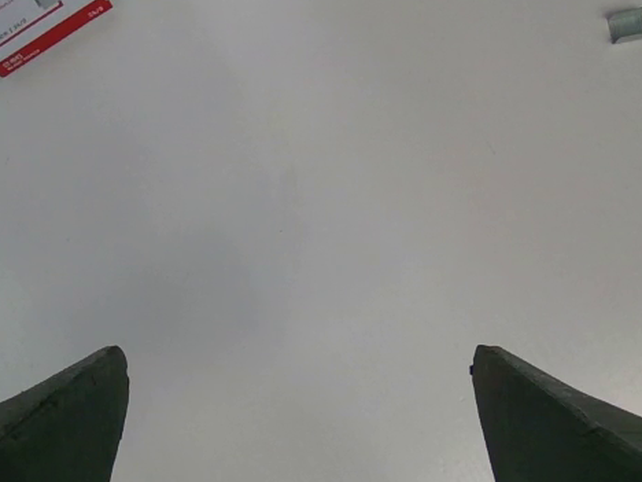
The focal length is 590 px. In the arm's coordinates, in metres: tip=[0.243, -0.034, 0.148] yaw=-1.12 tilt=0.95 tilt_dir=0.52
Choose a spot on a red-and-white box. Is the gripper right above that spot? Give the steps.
Red-and-white box: at (34, 6)
Where the gripper would land: (328, 344)
Offset right in the picture ≈ -0.144 m
Offset up in the picture ≈ 0.169 m
Picture right, in the arm's axes = (cos(yaw), sin(yaw)) = (cos(-1.12), sin(-1.12)) = (0.436, -0.900)
Picture up, in the arm's axes = (-sin(yaw), cos(yaw)) = (0.900, 0.436)
Move = offset right * picture right + offset up * picture up = -0.144 * (0.436, -0.900) + 0.169 * (0.900, 0.436) = (0.089, 0.203) m
Target = tip + move = (0.243, -0.034) + (0.089, 0.203) = (0.332, 0.169) m
Length of the move = sqrt(0.089^2 + 0.203^2) = 0.222 m
Lined up (within 0.02 m)? 0.222 >= 0.02, so no
